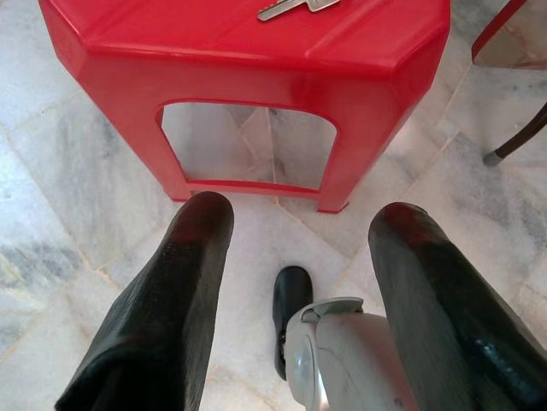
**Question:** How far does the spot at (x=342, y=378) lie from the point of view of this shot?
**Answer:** 21.8 centimetres

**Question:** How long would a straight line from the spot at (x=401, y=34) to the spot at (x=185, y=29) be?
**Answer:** 13.2 centimetres

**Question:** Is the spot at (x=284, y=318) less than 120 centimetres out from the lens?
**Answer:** yes

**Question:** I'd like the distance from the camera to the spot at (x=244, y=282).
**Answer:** 63.3 centimetres

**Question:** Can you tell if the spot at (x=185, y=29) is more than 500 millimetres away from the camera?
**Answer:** no

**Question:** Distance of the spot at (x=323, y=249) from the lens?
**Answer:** 64.3 centimetres

